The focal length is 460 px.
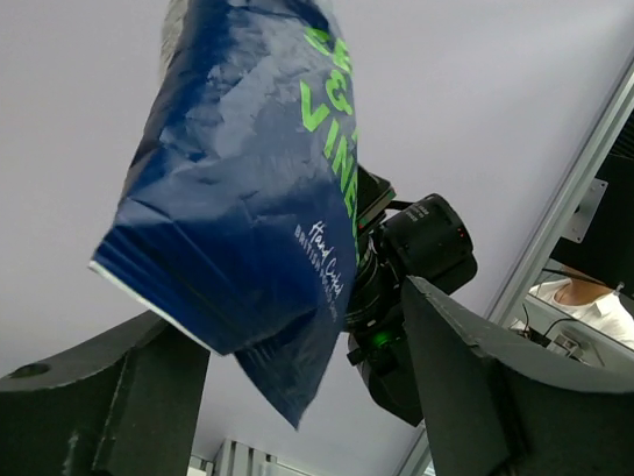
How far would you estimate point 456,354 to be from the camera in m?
0.098

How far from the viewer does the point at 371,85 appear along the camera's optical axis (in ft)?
2.074

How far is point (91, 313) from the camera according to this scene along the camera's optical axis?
65.5cm

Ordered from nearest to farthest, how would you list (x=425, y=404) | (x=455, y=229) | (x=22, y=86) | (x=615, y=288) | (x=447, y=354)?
(x=447, y=354)
(x=425, y=404)
(x=455, y=229)
(x=22, y=86)
(x=615, y=288)

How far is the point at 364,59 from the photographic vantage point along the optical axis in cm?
62.3

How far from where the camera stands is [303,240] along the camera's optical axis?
10.7 cm

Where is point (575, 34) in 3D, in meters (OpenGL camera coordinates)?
(0.379, 0.299, -0.652)

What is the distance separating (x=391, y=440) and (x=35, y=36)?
79.0cm

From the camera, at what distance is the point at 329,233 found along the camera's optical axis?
118 mm

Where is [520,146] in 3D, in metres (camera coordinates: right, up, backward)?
(0.307, 0.139, -0.676)

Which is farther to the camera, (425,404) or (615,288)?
(615,288)

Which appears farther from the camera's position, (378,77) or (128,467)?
(378,77)

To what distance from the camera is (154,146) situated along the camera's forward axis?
8.4cm

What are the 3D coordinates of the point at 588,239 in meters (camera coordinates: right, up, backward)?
(0.482, -0.002, -0.798)

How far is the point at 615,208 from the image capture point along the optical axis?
30.35 inches

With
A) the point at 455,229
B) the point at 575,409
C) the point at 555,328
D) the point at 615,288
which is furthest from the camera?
the point at 555,328

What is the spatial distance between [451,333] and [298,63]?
2.91 inches

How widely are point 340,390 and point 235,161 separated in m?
0.689

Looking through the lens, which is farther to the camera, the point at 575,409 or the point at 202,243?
the point at 202,243

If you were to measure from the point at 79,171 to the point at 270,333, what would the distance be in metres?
0.604

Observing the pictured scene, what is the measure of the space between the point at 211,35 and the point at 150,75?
0.564 metres

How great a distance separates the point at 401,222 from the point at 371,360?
10.1 cm

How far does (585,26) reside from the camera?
25.65 inches
